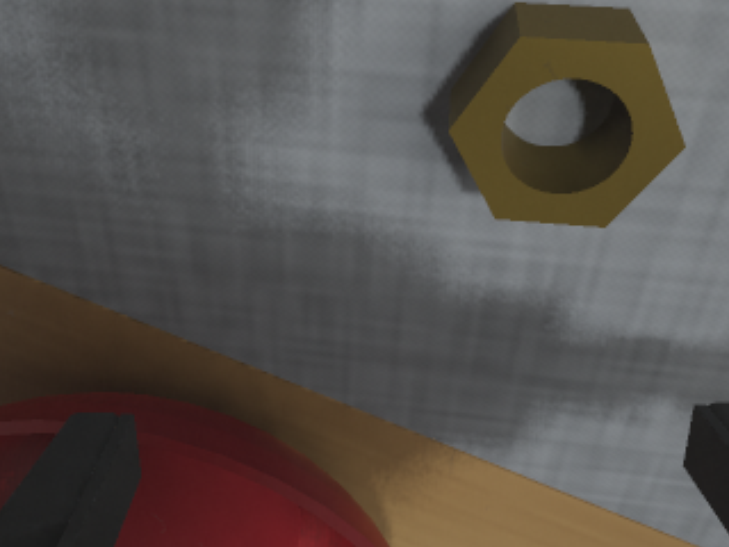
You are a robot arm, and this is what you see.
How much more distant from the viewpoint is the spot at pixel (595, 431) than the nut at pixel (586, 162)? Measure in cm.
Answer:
4.2 centimeters
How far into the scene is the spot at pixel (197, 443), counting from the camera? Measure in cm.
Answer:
11.5 centimeters
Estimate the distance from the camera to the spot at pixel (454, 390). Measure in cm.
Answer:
14.1 centimeters
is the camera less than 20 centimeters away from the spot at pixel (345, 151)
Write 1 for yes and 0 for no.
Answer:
1
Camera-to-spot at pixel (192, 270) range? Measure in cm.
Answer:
13.1 centimeters
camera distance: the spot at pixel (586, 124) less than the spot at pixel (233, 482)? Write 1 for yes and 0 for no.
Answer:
1
